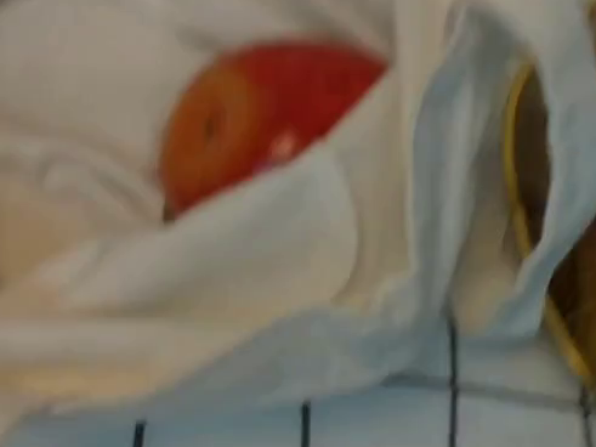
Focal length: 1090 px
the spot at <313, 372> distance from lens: 25.1 centimetres.
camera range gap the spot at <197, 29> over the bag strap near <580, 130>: 10.1 centimetres.
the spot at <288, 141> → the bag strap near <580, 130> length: 7.4 centimetres.
